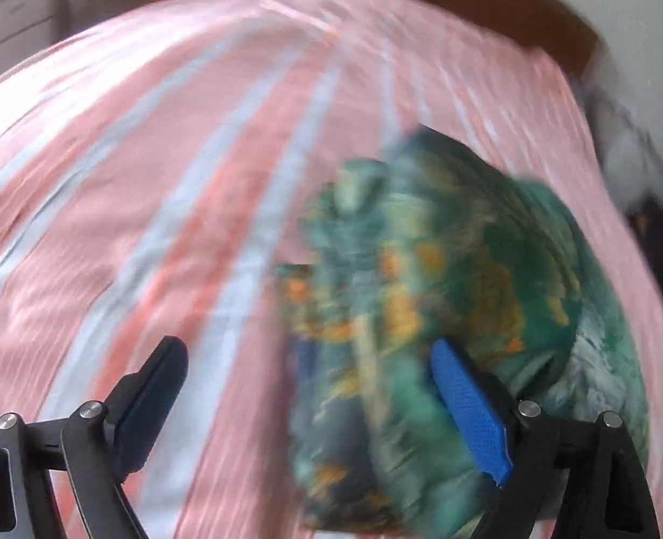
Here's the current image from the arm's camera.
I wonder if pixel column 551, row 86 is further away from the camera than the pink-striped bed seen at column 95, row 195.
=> Yes.
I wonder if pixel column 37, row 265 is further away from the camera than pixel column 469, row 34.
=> No.
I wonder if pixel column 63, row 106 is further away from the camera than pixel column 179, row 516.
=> Yes.
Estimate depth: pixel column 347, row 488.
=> 13.6 cm.
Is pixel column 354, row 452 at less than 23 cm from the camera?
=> Yes.
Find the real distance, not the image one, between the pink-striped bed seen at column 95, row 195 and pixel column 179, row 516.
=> 25.3 cm.
